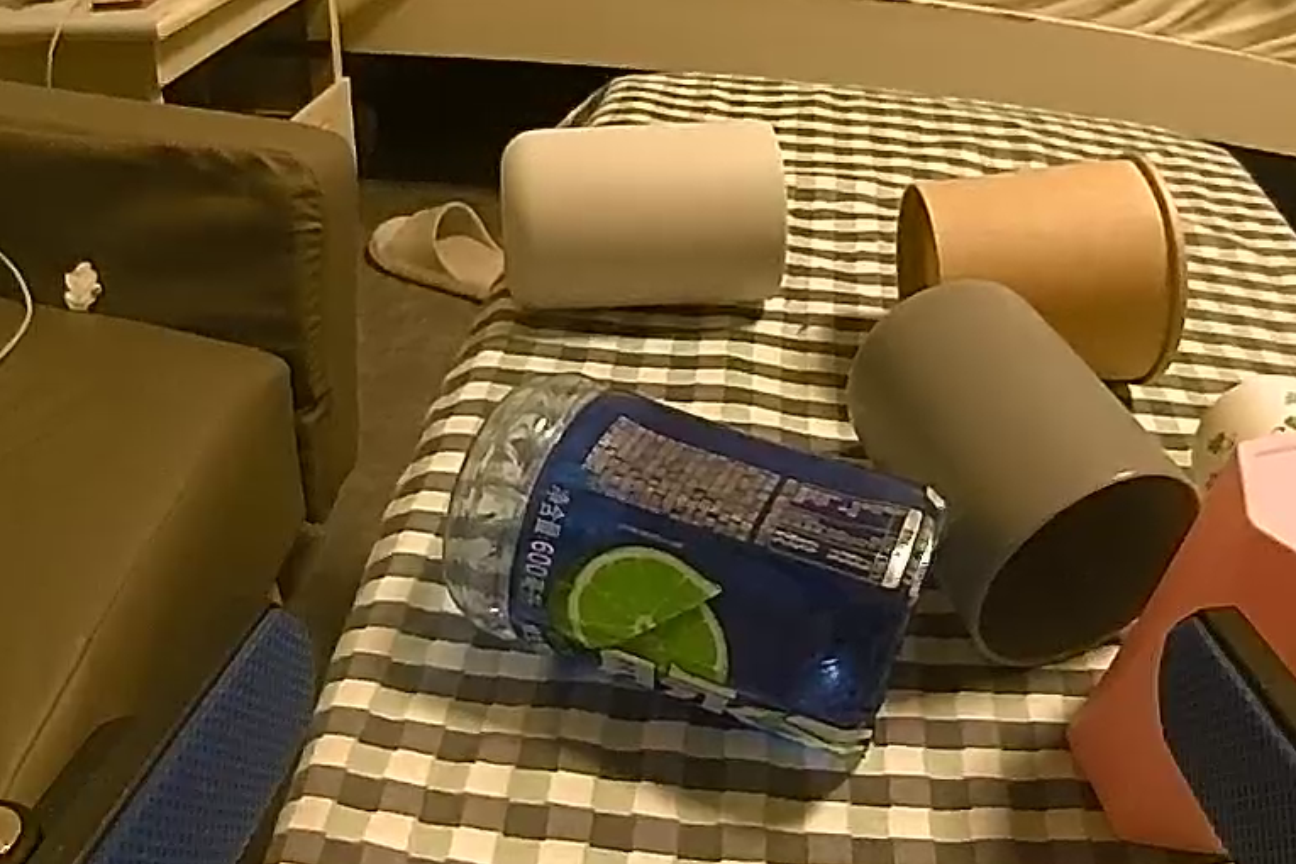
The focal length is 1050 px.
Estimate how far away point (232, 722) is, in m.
0.087
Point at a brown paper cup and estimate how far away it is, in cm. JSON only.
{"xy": [1052, 251], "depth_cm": 33.2}
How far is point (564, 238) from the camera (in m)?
0.364
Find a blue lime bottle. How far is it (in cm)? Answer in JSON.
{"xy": [705, 564], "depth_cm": 21.9}
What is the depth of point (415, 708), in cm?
24.1
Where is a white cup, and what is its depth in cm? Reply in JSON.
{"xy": [646, 217], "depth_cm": 36.7}
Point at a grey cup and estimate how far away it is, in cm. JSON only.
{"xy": [1010, 463], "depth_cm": 25.0}
